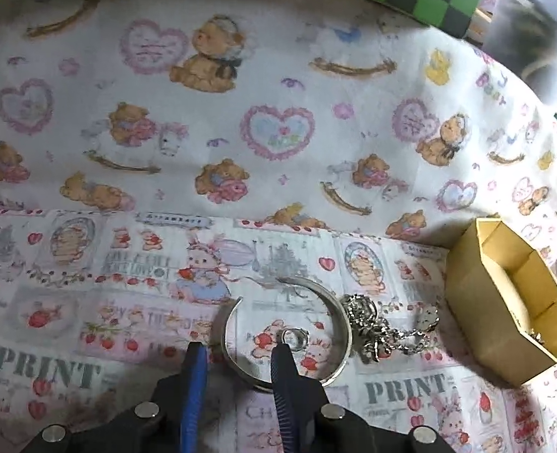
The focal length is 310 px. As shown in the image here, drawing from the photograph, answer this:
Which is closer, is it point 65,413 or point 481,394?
point 65,413

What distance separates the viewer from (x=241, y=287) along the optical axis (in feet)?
0.498

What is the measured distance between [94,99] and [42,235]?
0.085 meters

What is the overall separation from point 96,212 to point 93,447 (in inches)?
5.64

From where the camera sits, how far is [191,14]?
0.101 meters

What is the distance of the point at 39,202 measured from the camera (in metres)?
0.151

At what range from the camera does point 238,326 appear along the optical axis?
135 millimetres

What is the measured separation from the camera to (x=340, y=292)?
6.60 inches

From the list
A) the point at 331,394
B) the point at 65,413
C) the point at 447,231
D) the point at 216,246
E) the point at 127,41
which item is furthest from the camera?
the point at 447,231

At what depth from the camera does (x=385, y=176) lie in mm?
175

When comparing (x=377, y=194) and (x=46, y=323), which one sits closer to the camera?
(x=46, y=323)

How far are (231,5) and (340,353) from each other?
0.533ft

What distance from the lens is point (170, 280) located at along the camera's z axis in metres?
0.142

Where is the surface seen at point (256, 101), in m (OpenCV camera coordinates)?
(-0.009, -0.058, 0.136)

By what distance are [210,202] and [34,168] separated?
0.108 metres

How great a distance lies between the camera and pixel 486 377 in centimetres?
14.8

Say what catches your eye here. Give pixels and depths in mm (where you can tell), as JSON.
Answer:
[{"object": "silver open bangle", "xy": [341, 334]}, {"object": "gold octagonal box", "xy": [484, 318], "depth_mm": 154}, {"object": "small silver ring", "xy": [294, 337]}]

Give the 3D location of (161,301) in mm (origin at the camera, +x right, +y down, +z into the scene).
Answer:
(-54, 34, 132)
